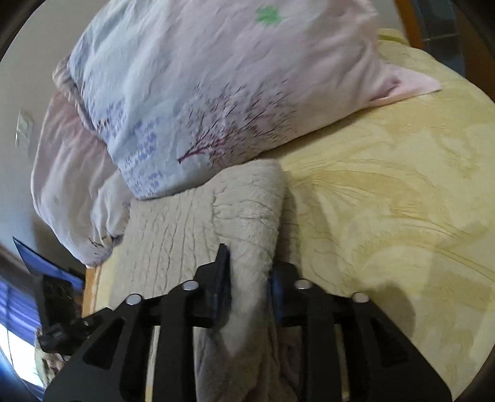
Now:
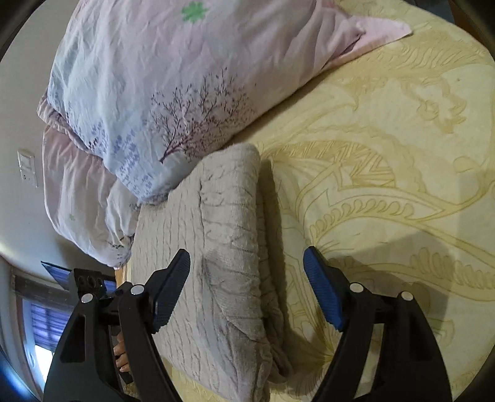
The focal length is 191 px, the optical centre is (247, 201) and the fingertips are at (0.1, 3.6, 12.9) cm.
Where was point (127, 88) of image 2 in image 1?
[170, 69]
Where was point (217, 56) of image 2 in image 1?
[281, 65]
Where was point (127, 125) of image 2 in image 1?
[154, 111]
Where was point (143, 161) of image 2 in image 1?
[157, 157]
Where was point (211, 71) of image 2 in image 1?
[270, 78]
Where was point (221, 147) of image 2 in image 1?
[247, 161]
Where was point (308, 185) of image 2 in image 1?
[348, 211]
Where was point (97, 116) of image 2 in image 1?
[120, 93]
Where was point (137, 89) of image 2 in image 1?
[181, 74]
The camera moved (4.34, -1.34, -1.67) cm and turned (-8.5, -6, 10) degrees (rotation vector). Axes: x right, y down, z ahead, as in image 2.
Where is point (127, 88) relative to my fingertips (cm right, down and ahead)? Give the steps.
In image 1: (170, 69)
Lens distortion: too large to triangulate
Depth by eye ≈ 14.3 cm
Right of the camera ≈ -12.4 cm
Down from the camera ≈ -11.7 cm
From the fingertips = (right, down, depth) - fingertips = (-12.4, -11.7, 14.3) - (0.1, 3.6, 12.9) = (-12.5, -15.3, 1.4) cm
Would the fingertips close on that exact spot? no
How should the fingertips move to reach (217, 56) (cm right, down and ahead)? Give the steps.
In image 1: (281, 65)
Lens distortion: too large to triangulate
Depth by eye ≈ 12.3 cm
Right of the camera ≈ -2.4 cm
Down from the camera ≈ -12.0 cm
From the fingertips = (right, down, depth) - fingertips = (-2.4, -12.0, 12.3) - (0.1, 3.6, 12.9) = (-2.5, -15.6, -0.6) cm
Would the fingertips close on that exact spot? no
